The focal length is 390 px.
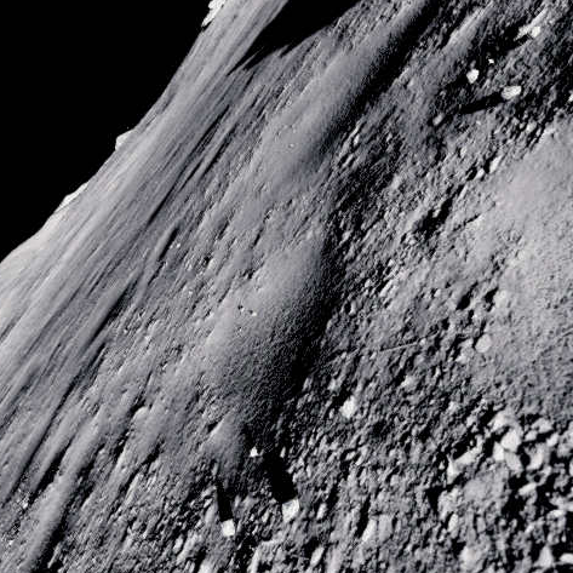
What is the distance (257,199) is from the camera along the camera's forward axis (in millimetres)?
2649

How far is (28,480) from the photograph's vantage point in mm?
3669

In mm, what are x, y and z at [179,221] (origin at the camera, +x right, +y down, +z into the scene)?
(-1185, -727, 4287)

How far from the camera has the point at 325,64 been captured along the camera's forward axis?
3029 millimetres

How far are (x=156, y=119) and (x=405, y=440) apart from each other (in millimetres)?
32163

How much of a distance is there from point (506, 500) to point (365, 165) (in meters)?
1.40

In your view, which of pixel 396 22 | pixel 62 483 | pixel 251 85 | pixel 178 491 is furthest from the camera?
pixel 251 85

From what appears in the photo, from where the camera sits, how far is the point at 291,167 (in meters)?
2.45

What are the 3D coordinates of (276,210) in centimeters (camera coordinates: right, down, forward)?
(-6, -45, 228)

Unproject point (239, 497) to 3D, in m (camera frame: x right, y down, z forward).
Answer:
(-0.16, 0.70, 1.28)

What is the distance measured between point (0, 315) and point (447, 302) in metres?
31.4

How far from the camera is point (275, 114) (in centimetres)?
345

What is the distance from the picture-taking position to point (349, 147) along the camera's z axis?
1965mm

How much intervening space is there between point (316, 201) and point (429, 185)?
69cm

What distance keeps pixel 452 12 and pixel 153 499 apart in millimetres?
2625

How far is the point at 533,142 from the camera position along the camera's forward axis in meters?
1.09

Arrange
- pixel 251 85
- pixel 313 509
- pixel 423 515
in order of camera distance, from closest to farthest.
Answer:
pixel 423 515, pixel 313 509, pixel 251 85

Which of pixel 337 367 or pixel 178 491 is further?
pixel 178 491

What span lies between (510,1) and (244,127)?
3253 mm

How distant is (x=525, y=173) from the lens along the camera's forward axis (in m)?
1.06

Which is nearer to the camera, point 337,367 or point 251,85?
point 337,367

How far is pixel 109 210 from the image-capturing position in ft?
53.1

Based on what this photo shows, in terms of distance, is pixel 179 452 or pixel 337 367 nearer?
pixel 337 367
